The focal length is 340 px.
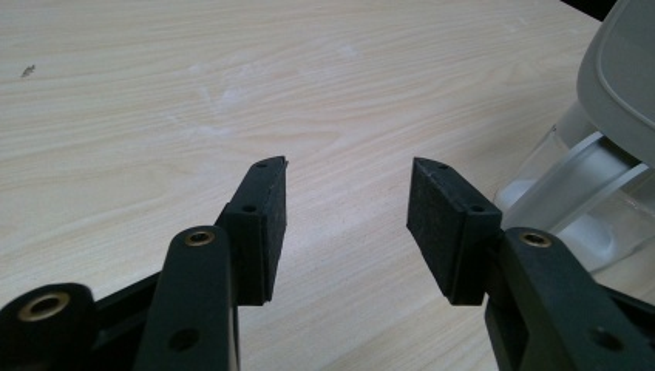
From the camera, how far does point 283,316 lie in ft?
0.537

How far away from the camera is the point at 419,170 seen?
10.9cm

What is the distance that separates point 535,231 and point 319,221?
0.446 ft

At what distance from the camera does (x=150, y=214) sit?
0.617ft

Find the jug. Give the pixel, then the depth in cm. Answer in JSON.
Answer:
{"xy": [587, 209], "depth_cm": 14.1}

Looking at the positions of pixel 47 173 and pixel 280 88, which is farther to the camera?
pixel 280 88

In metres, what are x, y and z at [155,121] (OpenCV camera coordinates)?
(-0.121, -0.045, 0.234)

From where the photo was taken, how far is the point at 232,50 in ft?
0.994

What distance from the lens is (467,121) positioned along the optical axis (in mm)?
288

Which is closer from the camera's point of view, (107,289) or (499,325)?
(499,325)

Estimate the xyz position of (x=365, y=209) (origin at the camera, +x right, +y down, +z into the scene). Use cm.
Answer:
(2.4, 1.5, 21.2)

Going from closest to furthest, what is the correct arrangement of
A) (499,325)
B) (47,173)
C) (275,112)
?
1. (499,325)
2. (47,173)
3. (275,112)

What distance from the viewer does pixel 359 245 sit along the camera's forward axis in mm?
195

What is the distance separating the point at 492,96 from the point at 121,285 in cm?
33.0

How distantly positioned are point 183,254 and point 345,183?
0.161 m

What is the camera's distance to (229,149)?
228 millimetres

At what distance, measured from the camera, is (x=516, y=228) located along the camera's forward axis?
77 millimetres

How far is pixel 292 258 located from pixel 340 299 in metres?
0.033
